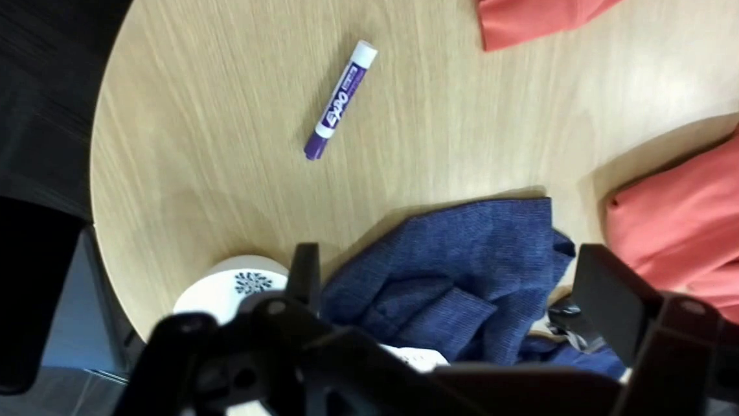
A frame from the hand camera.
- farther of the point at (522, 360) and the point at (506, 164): The point at (522, 360).
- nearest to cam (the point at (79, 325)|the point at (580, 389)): The point at (580, 389).
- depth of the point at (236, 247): 0.52 m.
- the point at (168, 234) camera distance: 0.49 m.
